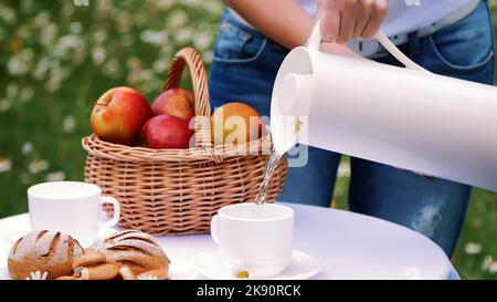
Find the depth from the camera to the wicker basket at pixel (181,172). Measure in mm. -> 1758 millimeters
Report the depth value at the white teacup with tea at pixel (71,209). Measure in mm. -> 1695 millimeters
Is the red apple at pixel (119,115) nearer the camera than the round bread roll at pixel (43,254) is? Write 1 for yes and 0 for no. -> 0
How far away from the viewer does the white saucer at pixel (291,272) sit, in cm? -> 162.6 centimeters
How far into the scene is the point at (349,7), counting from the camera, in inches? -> 64.8 inches
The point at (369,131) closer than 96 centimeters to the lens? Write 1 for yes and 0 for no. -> 0
